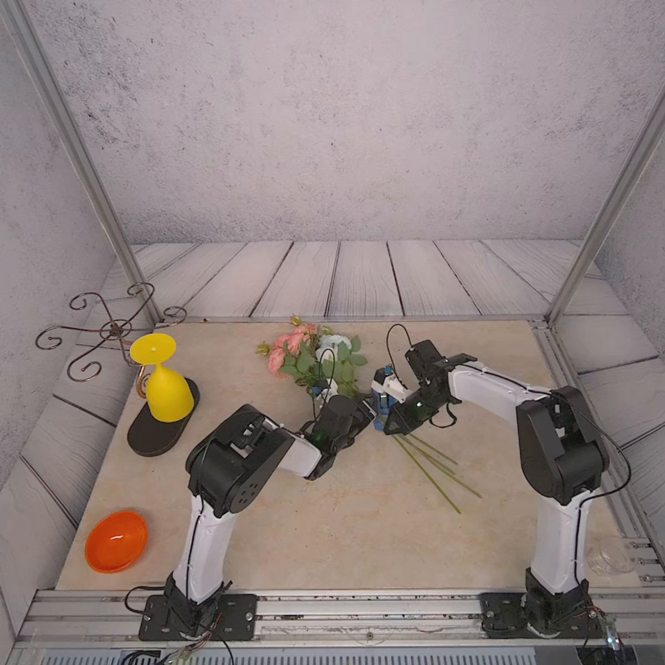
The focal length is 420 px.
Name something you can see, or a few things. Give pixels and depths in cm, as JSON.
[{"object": "yellow plastic goblet", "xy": [170, 401], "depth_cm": 78.3}, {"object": "orange plastic bowl", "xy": [116, 541], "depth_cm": 81.7}, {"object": "black oval tray", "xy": [144, 434], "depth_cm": 97.3}, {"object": "aluminium rail front frame", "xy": [651, 619], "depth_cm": 75.5}, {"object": "clear plastic cup", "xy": [614, 554], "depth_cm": 81.2}, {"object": "curly metal wire stand", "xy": [141, 293], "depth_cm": 117.6}]
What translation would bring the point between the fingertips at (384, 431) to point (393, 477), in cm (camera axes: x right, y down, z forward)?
1.9, 9.9, -1.3
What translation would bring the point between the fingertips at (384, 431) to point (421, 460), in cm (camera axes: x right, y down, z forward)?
7.3, 5.0, -5.2
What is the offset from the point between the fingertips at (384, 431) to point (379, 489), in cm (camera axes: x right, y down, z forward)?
-1.4, 11.8, -3.8
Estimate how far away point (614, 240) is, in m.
1.01
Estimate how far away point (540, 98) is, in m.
0.83
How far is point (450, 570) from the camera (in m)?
0.80
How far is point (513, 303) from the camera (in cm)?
124.4
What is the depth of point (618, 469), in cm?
97.7
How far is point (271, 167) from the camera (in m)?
0.94
